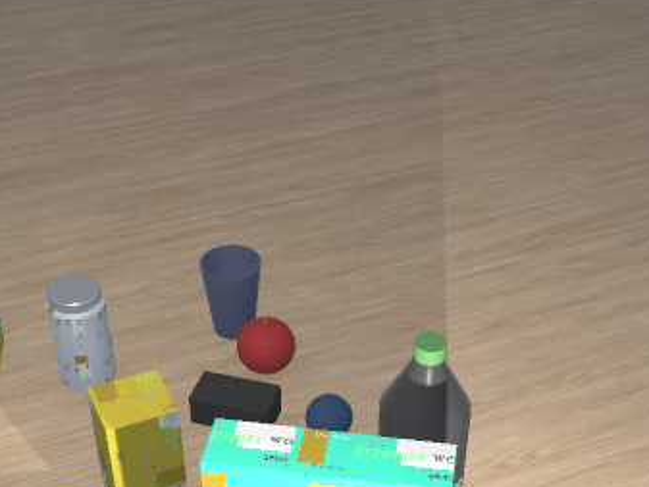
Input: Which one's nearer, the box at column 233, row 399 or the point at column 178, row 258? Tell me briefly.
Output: The box at column 233, row 399 is nearer.
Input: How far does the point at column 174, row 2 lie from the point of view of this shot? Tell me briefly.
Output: 242 cm, roughly.
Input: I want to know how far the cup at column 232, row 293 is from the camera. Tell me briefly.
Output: 147 cm from the camera.
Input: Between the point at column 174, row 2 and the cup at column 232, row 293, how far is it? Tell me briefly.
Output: Approximately 111 cm.
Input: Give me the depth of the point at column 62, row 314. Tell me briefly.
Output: Depth: 137 cm.
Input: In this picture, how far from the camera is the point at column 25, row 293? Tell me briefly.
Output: 160 cm.
